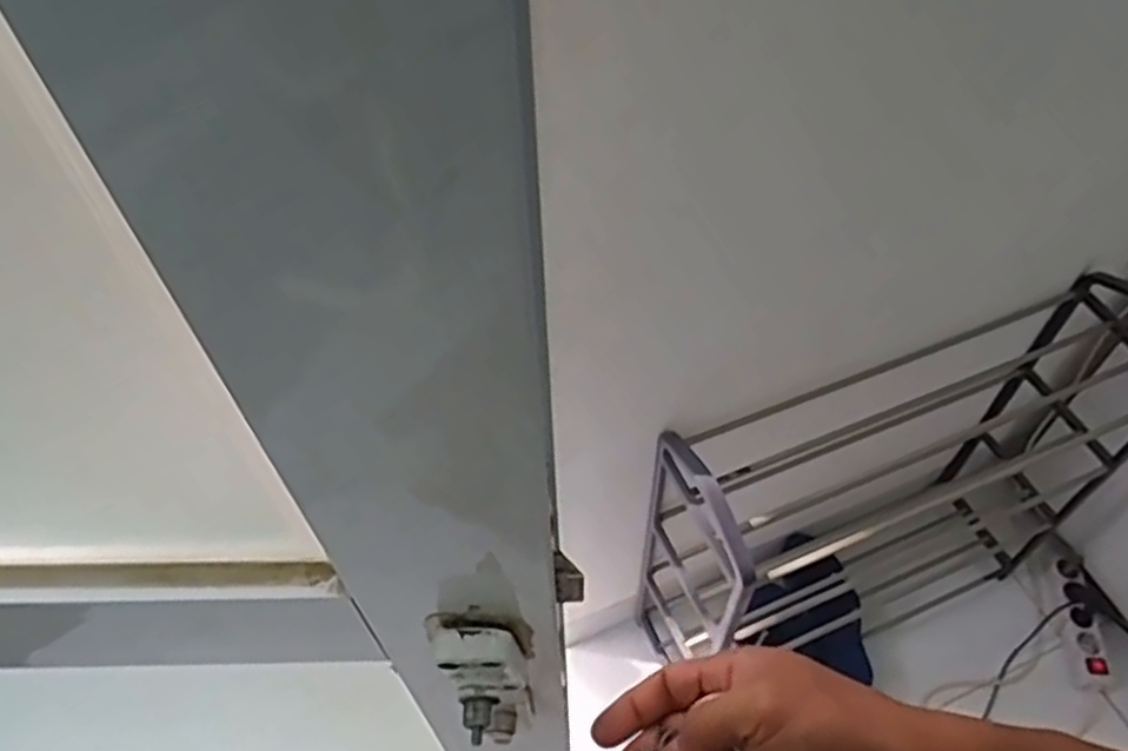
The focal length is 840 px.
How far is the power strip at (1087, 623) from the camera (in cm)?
140.1
